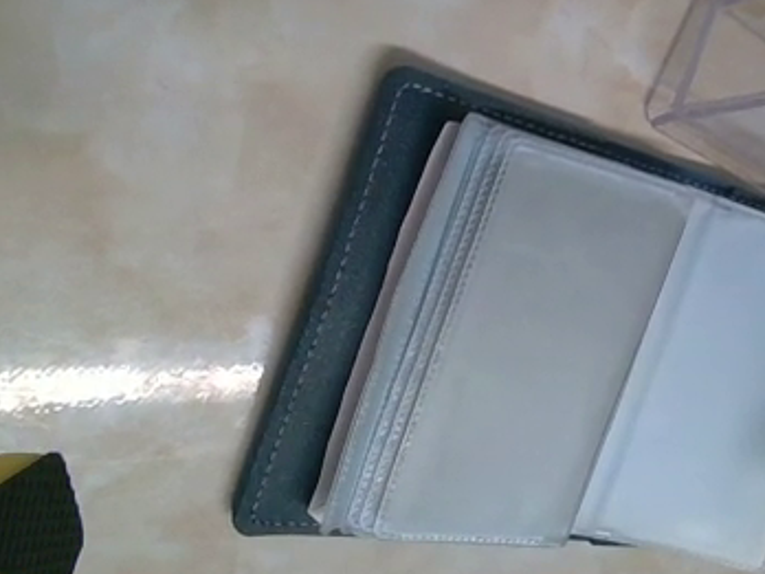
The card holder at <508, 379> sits ten centimetres from the gripper's fingertips.
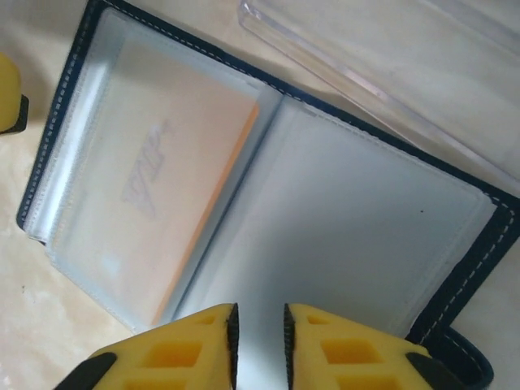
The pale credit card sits six centimetres from the gripper's fingertips.
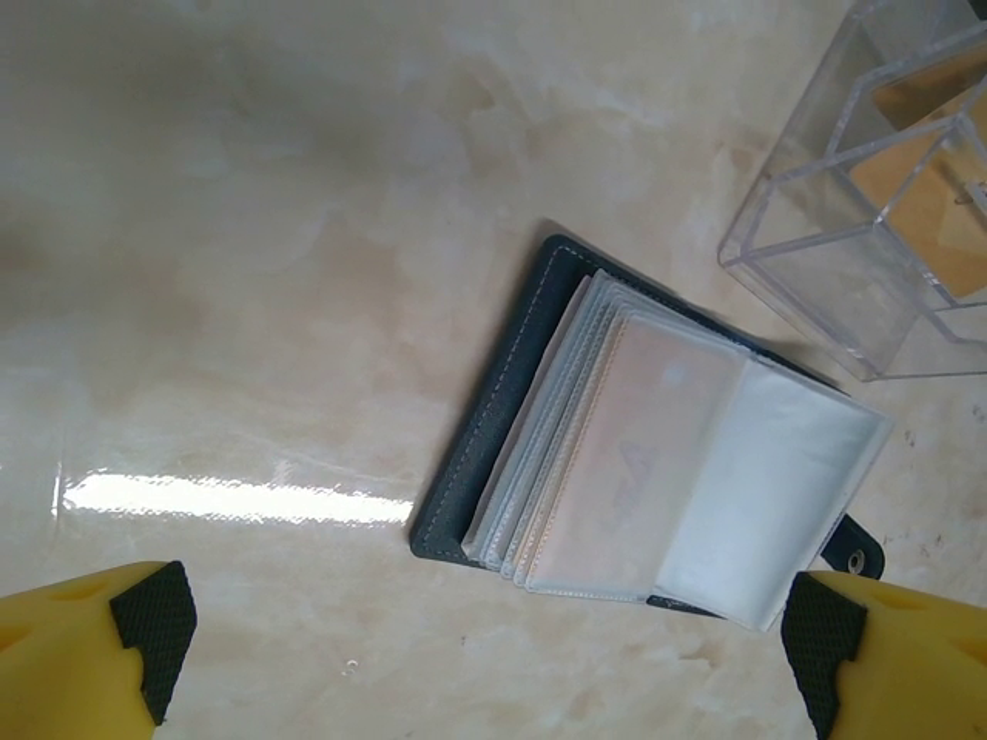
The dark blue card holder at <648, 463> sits twelve centimetres from the gripper's fingertips.
